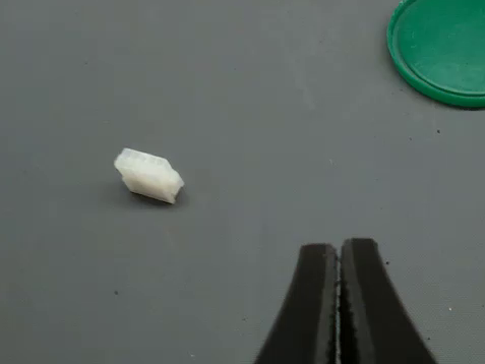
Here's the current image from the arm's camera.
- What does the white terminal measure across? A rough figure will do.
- About 19mm
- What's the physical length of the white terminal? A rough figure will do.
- About 33mm
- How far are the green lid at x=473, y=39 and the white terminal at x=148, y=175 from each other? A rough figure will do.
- About 180mm
